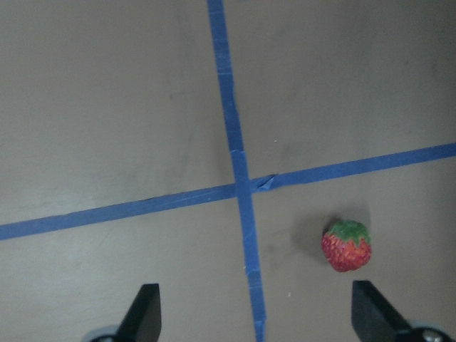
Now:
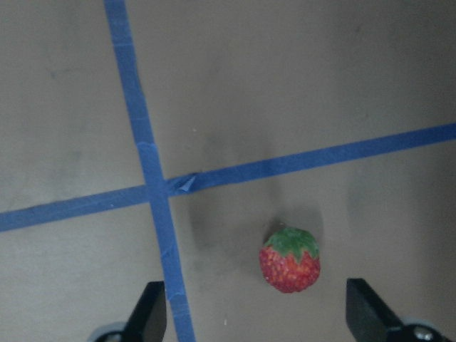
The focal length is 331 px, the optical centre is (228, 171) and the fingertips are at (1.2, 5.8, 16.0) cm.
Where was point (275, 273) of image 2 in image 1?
[337, 255]
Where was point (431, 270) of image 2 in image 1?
out of view
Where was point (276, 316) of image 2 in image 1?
[330, 290]
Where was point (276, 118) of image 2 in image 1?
[338, 132]
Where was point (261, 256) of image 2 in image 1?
[324, 242]
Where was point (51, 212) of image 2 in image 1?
[163, 203]
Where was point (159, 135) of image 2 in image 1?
[247, 145]
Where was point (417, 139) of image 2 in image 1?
[448, 151]
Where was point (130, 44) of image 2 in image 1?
[230, 73]
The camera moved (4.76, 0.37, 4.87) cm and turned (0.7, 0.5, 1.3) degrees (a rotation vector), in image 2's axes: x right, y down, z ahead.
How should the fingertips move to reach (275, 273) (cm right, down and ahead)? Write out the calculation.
In image 1: (337, 255)
Lens distortion: small
Without the rotation = (337, 255) rotated by (-0.7, -0.5, -1.3) degrees = (336, 257)
Shift in x = 336 − 275 = 61 px
Pixels from centre = 336 − 228 = 108 px
Depth = (focal length × move right − pixels from centre × move ahead) ÷ shift = (331 × 4.76 − 108 × 4.87) ÷ 61 = (1575.56 − 525.96) ÷ 61 = 1049.6 ÷ 61 = 17.2 cm
Right of the camera = (x − centre x) × depth ÷ focal length = (275 − 228) × 17.2 ÷ 331 = 2.4 cm
Down from the camera = (y − centre y) × depth ÷ focal length = (273 − 171) × 17.2 ÷ 331 = 5.3 cm
Offset = (right, down, depth) − fingertips = (2.4, 5.3, 17.2) − (1.2, 5.8, 16.0) = (1.2, -0.5, 1.2) cm
Between the fingers? maybe
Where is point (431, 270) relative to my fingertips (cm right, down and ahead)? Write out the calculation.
In image 1: out of view, so can't triangulate
Depth ≈ 21.1 cm
Right of the camera = (x − centre x) × depth ÷ focal length = (431 − 228) × 21.1 ÷ 331 = 12.9 cm
Down from the camera = (y − centre y) × depth ÷ focal length = (270 − 171) × 21.1 ÷ 331 = 6.3 cm
Offset = (right, down, depth) − fingertips = (12.9, 6.3, 21.1) − (1.2, 5.8, 16.0) = (11.7, 0.5, 5.1) cm
Between the fingers? no
